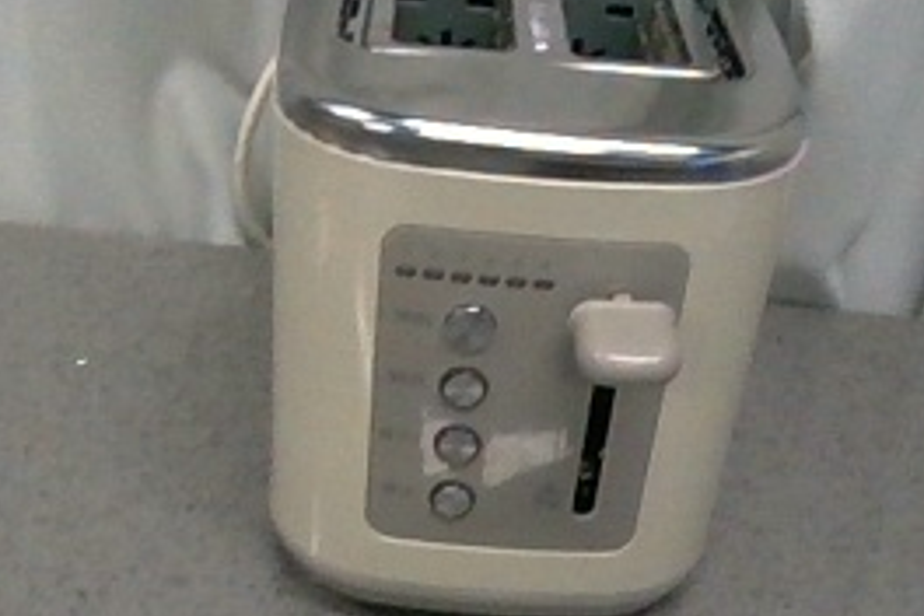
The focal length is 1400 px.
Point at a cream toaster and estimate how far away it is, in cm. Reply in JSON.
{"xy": [495, 313], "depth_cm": 39.1}
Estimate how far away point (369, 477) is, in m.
0.429
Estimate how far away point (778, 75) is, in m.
0.410
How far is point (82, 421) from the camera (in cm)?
56.2
